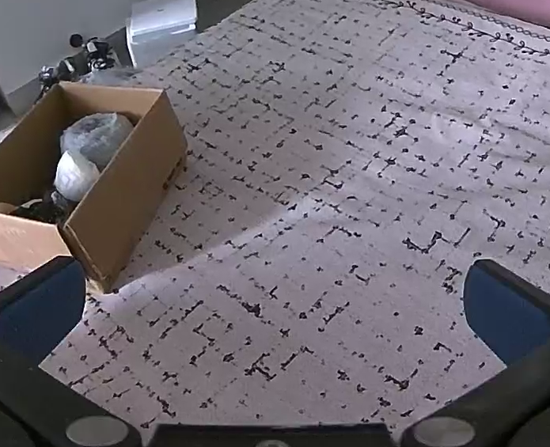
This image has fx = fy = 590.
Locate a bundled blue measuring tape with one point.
I don't see a bundled blue measuring tape.
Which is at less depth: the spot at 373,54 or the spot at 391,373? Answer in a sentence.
Of the spot at 373,54 and the spot at 391,373, the lower depth value goes to the spot at 391,373.
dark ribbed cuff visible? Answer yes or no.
No.
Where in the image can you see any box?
122,208
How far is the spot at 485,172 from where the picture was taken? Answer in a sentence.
The camera's distance to the spot at 485,172 comes out to 54 cm.
